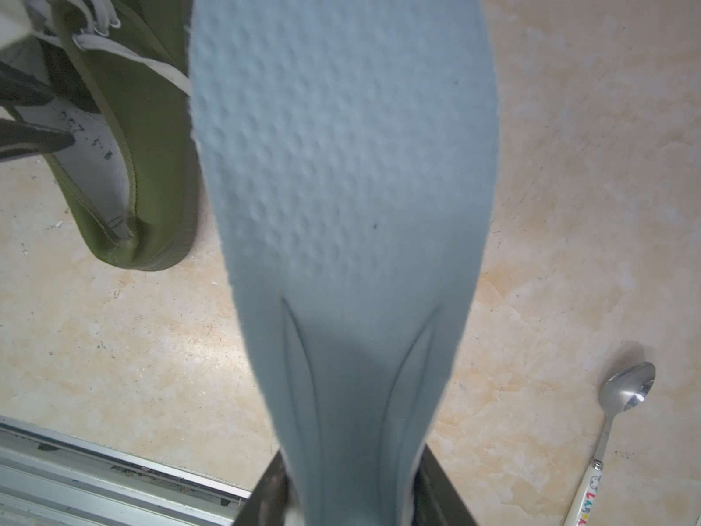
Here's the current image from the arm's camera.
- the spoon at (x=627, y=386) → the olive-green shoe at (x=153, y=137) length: 40.8 cm
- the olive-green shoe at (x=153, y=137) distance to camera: 20.4 cm
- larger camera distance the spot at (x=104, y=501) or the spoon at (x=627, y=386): the spot at (x=104, y=501)
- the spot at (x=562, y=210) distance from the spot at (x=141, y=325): 38.8 cm
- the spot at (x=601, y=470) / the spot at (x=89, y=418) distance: 49.2 cm
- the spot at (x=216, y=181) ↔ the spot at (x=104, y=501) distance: 40.1 cm
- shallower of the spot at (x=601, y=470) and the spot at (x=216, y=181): the spot at (x=216, y=181)
